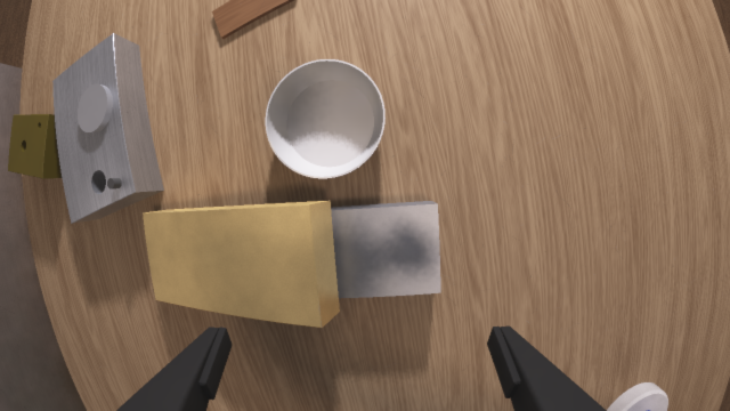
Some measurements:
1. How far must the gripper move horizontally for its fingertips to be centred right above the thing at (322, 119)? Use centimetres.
Approx. 9.6 cm.
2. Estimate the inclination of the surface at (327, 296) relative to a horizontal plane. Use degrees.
Approx. 76 degrees.
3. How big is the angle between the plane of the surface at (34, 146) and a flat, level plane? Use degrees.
Approx. 0 degrees.
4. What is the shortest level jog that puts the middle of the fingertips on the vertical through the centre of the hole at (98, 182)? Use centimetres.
Approx. 23.3 cm.
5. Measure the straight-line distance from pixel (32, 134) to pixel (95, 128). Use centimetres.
Approx. 11.5 cm.
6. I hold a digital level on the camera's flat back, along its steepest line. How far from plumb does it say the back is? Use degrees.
Approx. 84 degrees.
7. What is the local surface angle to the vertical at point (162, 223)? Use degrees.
Approx. 76 degrees.
